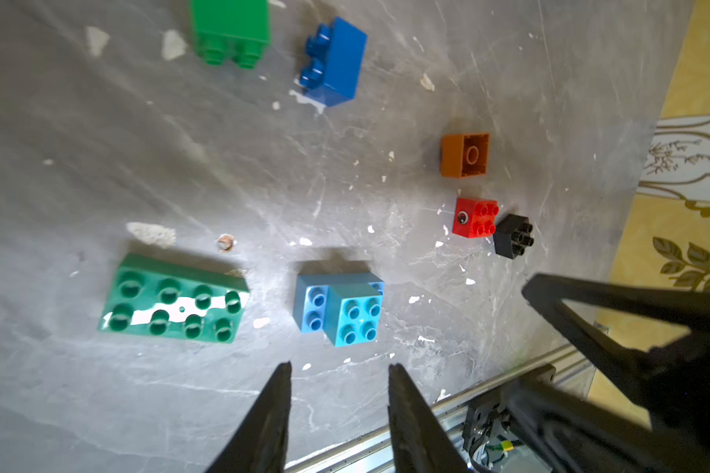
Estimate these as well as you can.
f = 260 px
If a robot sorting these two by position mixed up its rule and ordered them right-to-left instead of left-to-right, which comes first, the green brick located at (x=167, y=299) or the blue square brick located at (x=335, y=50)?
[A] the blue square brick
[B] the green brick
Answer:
A
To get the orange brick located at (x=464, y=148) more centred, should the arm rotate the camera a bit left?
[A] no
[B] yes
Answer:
A
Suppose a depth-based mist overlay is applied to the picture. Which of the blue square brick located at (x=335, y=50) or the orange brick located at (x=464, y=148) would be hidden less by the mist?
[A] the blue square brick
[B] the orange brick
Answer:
A
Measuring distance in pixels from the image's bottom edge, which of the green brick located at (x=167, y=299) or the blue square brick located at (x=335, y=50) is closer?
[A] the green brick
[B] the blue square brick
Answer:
A
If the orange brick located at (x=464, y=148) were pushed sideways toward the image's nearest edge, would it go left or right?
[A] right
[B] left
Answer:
A
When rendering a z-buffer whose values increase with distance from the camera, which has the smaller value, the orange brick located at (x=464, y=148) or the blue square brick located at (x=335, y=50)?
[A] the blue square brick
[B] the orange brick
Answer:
A
